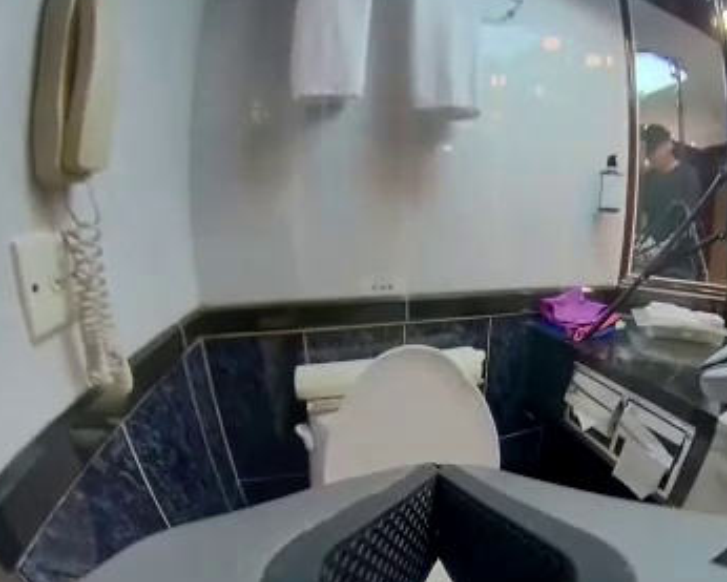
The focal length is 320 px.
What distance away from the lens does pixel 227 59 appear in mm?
583

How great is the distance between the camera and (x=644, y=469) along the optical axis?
395 millimetres

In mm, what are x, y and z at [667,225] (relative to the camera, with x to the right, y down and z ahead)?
(1007, -240, 760)

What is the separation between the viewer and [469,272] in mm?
734

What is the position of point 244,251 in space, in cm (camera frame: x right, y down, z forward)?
(-25.0, -8.4, 66.9)

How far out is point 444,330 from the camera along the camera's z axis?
75.7 cm

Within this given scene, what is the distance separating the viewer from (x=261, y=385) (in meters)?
0.73

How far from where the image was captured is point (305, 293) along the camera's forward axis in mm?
701

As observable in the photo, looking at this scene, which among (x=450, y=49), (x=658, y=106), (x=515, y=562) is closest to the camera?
(x=515, y=562)

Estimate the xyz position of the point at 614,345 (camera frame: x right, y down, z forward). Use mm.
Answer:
(568, 124, 575)

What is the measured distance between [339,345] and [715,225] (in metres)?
1.15

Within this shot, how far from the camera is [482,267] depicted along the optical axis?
2.416ft

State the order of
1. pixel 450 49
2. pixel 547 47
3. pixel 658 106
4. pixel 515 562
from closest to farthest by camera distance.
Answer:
pixel 515 562 → pixel 450 49 → pixel 547 47 → pixel 658 106

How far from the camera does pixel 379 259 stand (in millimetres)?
704

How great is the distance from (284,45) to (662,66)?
4.122 ft

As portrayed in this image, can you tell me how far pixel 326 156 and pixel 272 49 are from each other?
265mm

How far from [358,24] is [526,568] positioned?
29.12 inches

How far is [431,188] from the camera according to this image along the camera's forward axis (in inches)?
26.94

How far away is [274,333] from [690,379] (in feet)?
2.83

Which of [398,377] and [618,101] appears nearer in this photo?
[398,377]

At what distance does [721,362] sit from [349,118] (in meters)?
0.72

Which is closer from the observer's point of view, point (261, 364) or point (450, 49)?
point (450, 49)

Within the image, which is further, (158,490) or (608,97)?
(608,97)
